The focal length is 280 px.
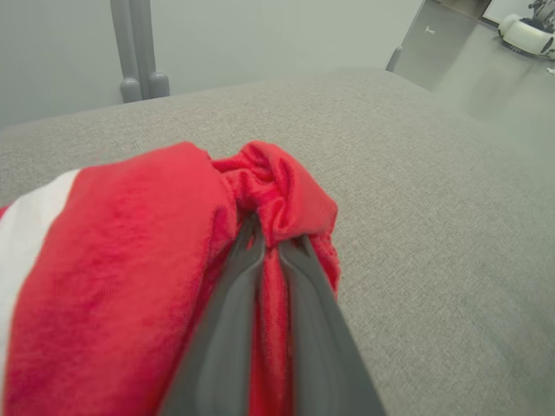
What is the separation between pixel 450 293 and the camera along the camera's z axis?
229 millimetres

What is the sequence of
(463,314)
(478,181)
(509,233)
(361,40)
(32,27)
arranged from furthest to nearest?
(361,40) → (32,27) → (478,181) → (509,233) → (463,314)

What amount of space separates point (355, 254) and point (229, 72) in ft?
2.119

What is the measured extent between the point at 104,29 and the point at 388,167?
0.531 m

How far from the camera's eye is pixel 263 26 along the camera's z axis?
675 mm

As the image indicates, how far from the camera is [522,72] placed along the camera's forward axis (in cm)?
247.2

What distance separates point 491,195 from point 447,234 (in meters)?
0.115

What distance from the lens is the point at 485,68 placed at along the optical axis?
2.350m

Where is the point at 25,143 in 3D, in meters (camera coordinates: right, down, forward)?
(-0.224, -0.058, 0.232)

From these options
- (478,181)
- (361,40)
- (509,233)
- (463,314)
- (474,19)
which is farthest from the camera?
(474,19)

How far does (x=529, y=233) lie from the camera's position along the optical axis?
0.308 m

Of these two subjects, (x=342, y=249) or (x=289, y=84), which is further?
(x=289, y=84)

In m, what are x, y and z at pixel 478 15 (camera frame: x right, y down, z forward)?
(2.414, -2.316, 3.339)

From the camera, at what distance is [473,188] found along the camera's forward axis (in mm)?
331

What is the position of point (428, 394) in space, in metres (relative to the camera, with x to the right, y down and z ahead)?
(0.093, 0.115, 0.179)

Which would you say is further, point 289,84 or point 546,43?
point 546,43

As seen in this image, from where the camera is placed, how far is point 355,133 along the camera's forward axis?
1.126 ft

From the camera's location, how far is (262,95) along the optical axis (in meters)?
0.373

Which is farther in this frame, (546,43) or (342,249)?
(546,43)

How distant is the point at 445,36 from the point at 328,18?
8.812 feet

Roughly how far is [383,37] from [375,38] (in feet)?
0.140

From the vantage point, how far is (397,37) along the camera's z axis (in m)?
1.052

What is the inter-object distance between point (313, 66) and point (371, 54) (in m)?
0.291
